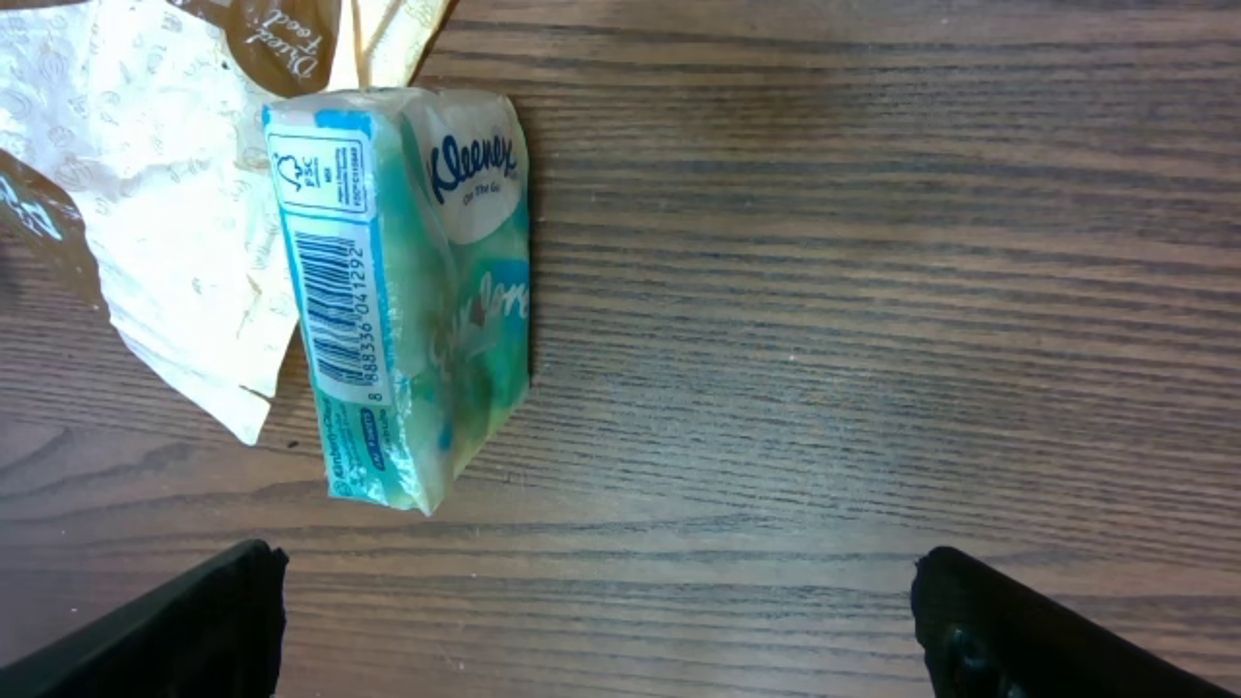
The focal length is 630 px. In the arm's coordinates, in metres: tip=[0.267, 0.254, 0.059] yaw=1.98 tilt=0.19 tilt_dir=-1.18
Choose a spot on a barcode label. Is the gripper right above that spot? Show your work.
Barcode label: pixel (334, 254)
Going straight down, the gripper lands at: (668, 377)
Offset right in the picture ≈ -0.048 m
Offset up in the picture ≈ 0.043 m
Picture right, in the arm's axes = (cos(yaw), sin(yaw)) = (cos(1.98), sin(1.98)) = (-0.398, 0.917)
Picture up, in the arm's axes = (-sin(yaw), cos(yaw)) = (-0.917, -0.398)
Move = offset right × picture right + offset up × picture up = -0.048 × (-0.398, 0.917) + 0.043 × (-0.917, -0.398) = (-0.020, -0.061) m
New position = tip + move = (0.267, 0.254) + (-0.020, -0.061) = (0.247, 0.193) m
Distance to move = √((-0.020)² + (-0.061)²) = 0.064 m
Lined up (within 0.02 m)? 0.064 ≥ 0.02, so no
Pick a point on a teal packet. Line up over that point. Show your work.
Teal packet: pixel (398, 161)
Going straight down, the gripper lands at: (668, 377)
Offset right in the picture ≈ -0.036 m
Offset up in the picture ≈ 0.057 m
Picture right, in the arm's axes = (cos(yaw), sin(yaw)) = (cos(1.98), sin(1.98)) = (-0.398, 0.917)
Picture up, in the arm's axes = (-sin(yaw), cos(yaw)) = (-0.917, -0.398)
Move = offset right × picture right + offset up × picture up = -0.036 × (-0.398, 0.917) + 0.057 × (-0.917, -0.398) = (-0.038, -0.056) m
New position = tip + move = (0.267, 0.254) + (-0.038, -0.056) = (0.229, 0.198) m
Distance to move = √((-0.038)² + (-0.056)²) = 0.068 m
Lined up already (within 0.02 m)? 0.068 ≥ 0.02, so no
